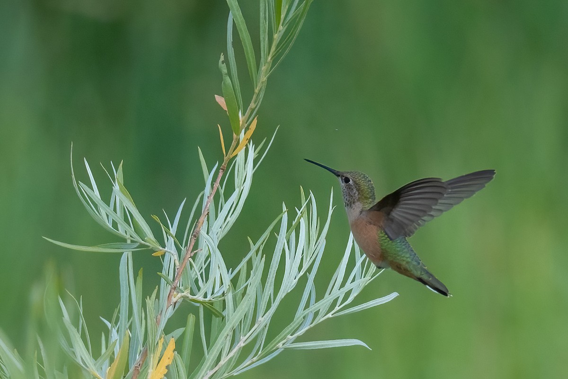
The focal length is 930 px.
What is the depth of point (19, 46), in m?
0.445
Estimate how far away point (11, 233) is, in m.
0.434
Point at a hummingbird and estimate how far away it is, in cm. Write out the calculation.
Pixel: (402, 217)
Edge pixels: (351, 225), (492, 178)
Apparent size = sqrt((492 - 351)^2 + (225 - 178)^2) = 149 px
Actual size ≈ 5.2 cm
Depth = focal length * actual size / apparent size = 930 * 5.2 / 149 = 32.5 cm
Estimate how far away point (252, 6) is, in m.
0.452
